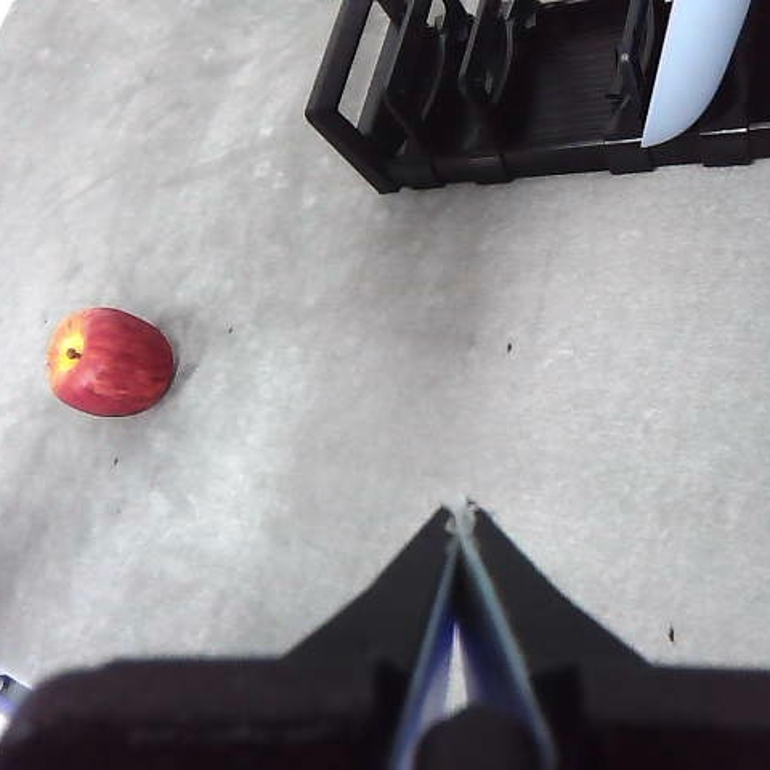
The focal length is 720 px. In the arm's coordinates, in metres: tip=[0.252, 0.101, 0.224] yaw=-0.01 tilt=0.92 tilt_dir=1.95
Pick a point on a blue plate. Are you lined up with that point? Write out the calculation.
Blue plate: pixel (695, 66)
Going straight down, the gripper lands at: (688, 647)
Error right in the image ≈ 0.050 m
Error up in the image ≈ 0.194 m
Image right, in the arm's axes = (cos(yaw), sin(yaw)) = (cos(-0.01), sin(-0.01)) = (1.000, -0.010)
Image up, in the arm's axes = (-sin(yaw), cos(yaw)) = (0.010, 1.000)
Move = error right × image right + error up × image up = 0.050 × (1.000, -0.010) + 0.194 × (0.010, 1.000) = (0.052, 0.194) m
Target = tip + move = (0.252, 0.101) + (0.052, 0.194) = (0.304, 0.295) m
Length of the move = √(0.052² + 0.194²) = 0.201 m
Lined up (within 0.02 m)? 0.201 ≥ 0.02, so no
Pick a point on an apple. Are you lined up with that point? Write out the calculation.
Apple: pixel (111, 363)
Going straight down, the gripper lands at: (688, 647)
Error right in the image ≈ -0.326 m
Error up in the image ≈ 0.178 m
Image right, in the arm's axes = (cos(yaw), sin(yaw)) = (cos(-0.01), sin(-0.01)) = (1.000, -0.010)
Image up, in the arm's axes = (-sin(yaw), cos(yaw)) = (0.010, 1.000)
Move = error right × image right + error up × image up = -0.326 × (1.000, -0.010) + 0.178 × (0.010, 1.000) = (-0.324, 0.181) m
Target = tip + move = (0.252, 0.101) + (-0.324, 0.181) = (-0.072, 0.282) m
Length of the move = √((-0.324)² + 0.181²) = 0.371 m
Lined up (within 0.02 m)? 0.371 ≥ 0.02, so no
